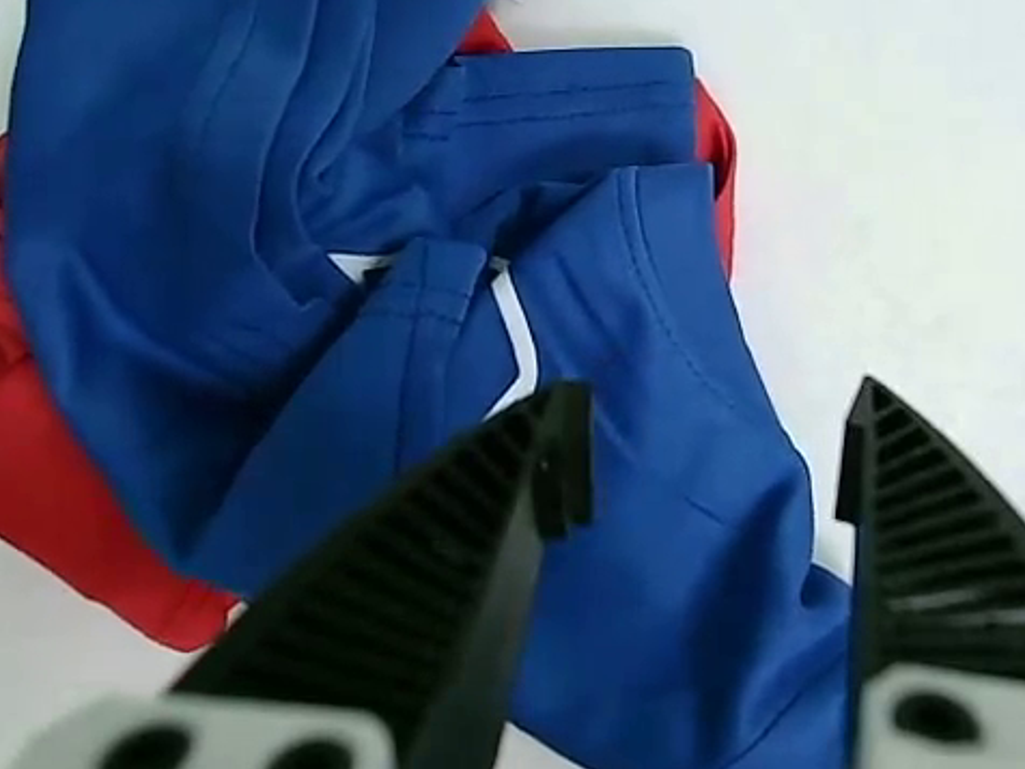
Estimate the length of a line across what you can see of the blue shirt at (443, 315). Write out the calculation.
Actual size ~ 13.9 cm
Edges: (72, 427), (713, 235)
Size in the image = sqrt((713 - 72)**2 + (427 - 235)**2) = 669 px
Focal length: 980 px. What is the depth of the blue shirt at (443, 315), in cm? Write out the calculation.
Distance from the camera = focal length * actual size / size in the image = 980 * 13.9 / 669 = 20.4 cm
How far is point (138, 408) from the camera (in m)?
0.199
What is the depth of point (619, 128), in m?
0.237
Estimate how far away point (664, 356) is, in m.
0.218
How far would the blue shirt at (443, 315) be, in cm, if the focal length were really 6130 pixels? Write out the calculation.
Distance from the camera = focal length * actual size / size in the image = 6130 * 13.9 / 669 = 127.4 cm
